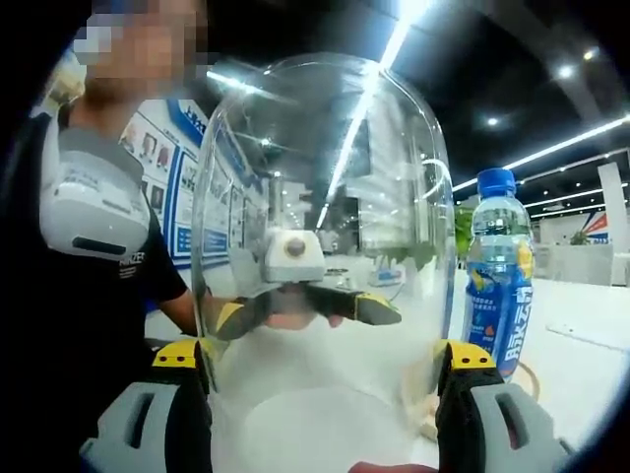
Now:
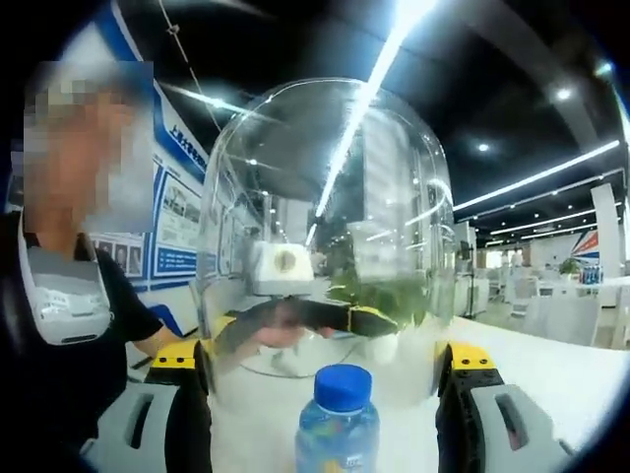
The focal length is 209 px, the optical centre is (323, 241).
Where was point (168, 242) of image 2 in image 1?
[187, 222]
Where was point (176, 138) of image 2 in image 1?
[191, 119]
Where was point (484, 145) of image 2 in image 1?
[492, 119]
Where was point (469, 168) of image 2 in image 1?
[476, 144]
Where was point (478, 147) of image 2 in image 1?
[486, 121]
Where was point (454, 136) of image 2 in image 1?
[462, 110]
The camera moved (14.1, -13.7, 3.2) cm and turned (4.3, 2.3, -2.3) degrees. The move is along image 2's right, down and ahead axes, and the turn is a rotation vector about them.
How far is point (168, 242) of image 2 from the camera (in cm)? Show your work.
In image 1: (187, 222)
Lens distortion: too large to triangulate
Depth ≈ 181.2 cm
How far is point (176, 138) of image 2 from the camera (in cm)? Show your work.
In image 1: (191, 119)
Lens distortion: too large to triangulate
Depth ≈ 167.0 cm
